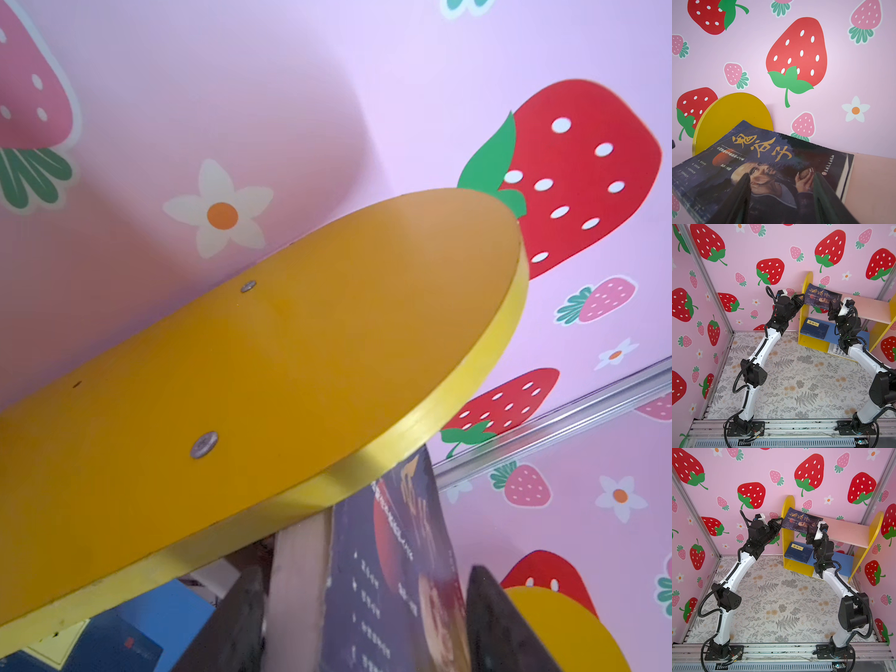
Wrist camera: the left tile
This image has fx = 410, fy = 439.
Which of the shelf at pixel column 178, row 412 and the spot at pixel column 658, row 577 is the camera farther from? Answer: the spot at pixel column 658, row 577
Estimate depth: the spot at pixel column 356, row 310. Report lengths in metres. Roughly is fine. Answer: approx. 0.17 metres
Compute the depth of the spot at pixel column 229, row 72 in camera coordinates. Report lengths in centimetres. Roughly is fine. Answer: approx. 22 centimetres
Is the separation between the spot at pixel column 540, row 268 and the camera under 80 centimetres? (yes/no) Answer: yes
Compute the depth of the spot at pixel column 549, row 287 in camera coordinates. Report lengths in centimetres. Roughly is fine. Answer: approx. 40 centimetres
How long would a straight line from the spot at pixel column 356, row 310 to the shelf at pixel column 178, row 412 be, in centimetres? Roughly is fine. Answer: approx. 9 centimetres
